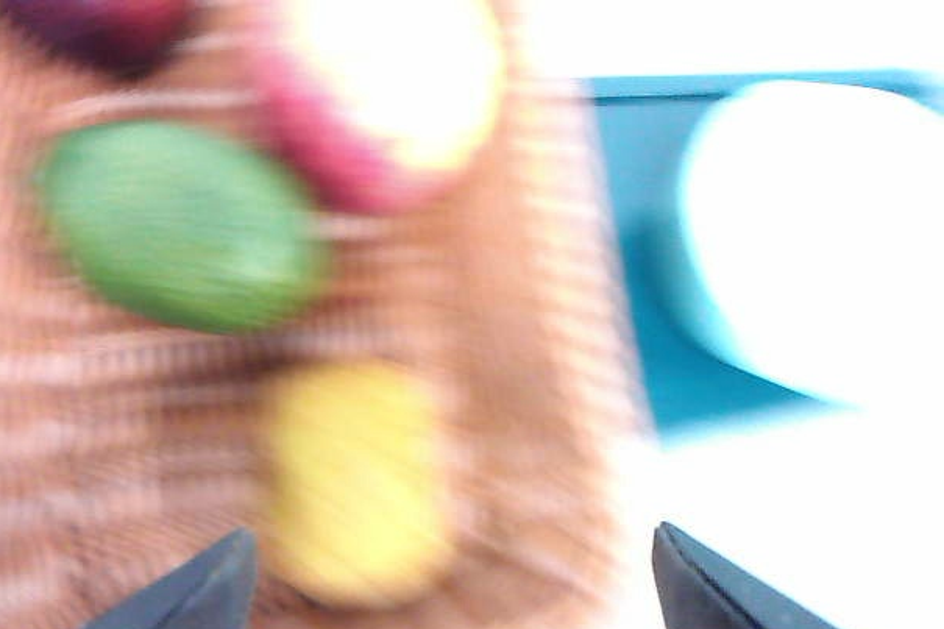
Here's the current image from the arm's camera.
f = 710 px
Which way should the wicker basket at pixel (103,459) slide to get closer to the centre of the photo, left or right?
[a] right
[b] left
[a]
If the camera wanted to lean toward the wicker basket at pixel (103,459), which way would it lean, right or left?
[a] right
[b] left
[b]
